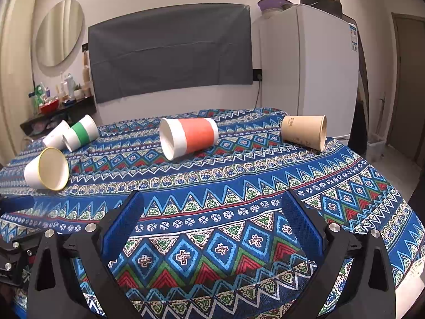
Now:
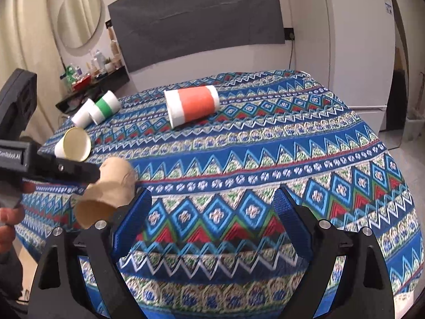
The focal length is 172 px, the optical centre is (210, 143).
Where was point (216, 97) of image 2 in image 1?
[215, 129]
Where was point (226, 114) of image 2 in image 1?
[224, 148]
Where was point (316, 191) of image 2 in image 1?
[329, 203]
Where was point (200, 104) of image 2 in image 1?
[202, 135]
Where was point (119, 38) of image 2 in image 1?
[92, 65]
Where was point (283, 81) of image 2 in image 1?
[266, 117]
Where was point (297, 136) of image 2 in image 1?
[297, 163]
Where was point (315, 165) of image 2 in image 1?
[320, 184]
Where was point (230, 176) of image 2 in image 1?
[252, 203]
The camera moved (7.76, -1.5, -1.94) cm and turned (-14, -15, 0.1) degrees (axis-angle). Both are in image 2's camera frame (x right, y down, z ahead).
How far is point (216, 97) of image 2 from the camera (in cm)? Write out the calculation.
In image 1: (215, 129)
Lens distortion: small
With the camera's turn undone = (215, 129) rotated by (14, 15, -0.1) degrees = (263, 83)
Shift in x = 263 - 216 = 47 px
Pixels from centre = 263 - 210 = 53 px
Depth = (focal length × move right - pixels from centre × move ahead) / shift = (172 × 7.76 - 53 × (-1.94)) / 47 = (1334.72 - (-102.82)) / 47 = 1437.54 / 47 = 30.6 cm
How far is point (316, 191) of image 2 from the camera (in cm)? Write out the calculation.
In image 1: (329, 203)
Lens distortion: too large to triangulate
Depth by eye ≈ 15.9 cm
